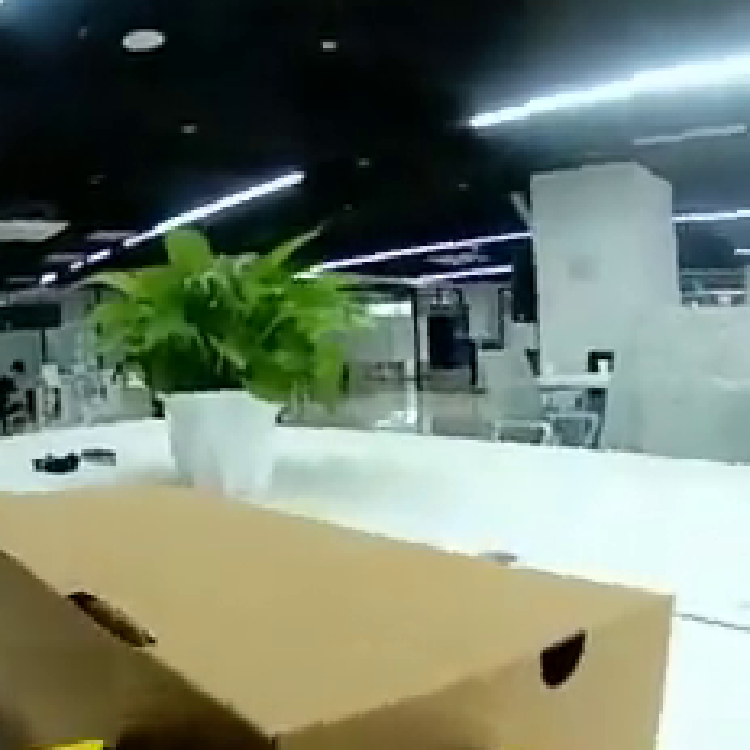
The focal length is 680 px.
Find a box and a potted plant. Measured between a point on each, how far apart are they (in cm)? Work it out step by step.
Box: at (302, 683), depth ~ 10.9 cm
Potted plant: at (231, 341), depth ~ 82.4 cm
Offset across the image ~ 18.4 cm
Depth offset = 82.4 - 10.9 = 71.5 cm
Straight-line distance = sqrt(offset across the image**2 + depth offset**2) = sqrt(18.4**2 + 71.5**2) = 73.8 cm
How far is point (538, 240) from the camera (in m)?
4.992
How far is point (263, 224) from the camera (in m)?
5.562
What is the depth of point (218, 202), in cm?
541.4
